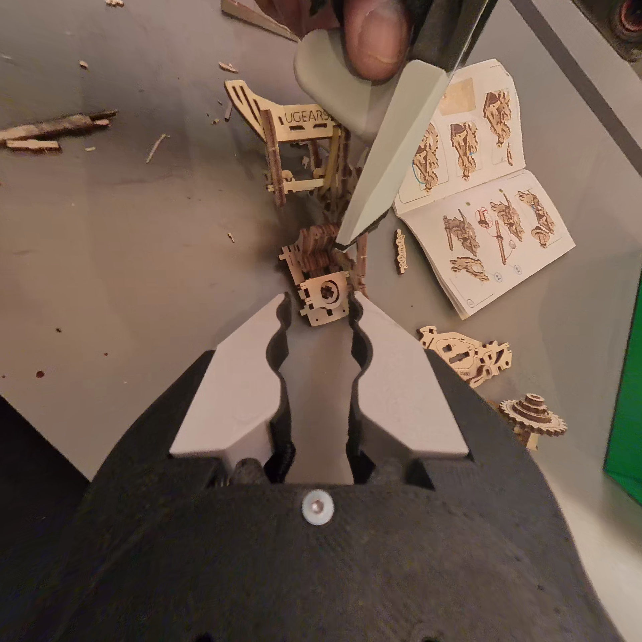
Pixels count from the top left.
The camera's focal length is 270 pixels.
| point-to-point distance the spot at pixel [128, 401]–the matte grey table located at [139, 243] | 78 millimetres. |
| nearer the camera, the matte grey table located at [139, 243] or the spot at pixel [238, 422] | The spot at pixel [238, 422]. |
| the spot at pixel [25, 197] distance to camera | 125 millimetres. |
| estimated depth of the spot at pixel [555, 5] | 354 millimetres. |
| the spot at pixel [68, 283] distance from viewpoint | 124 millimetres. |
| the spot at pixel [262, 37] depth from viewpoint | 189 millimetres. |
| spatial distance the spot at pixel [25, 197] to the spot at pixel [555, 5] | 616 millimetres. |
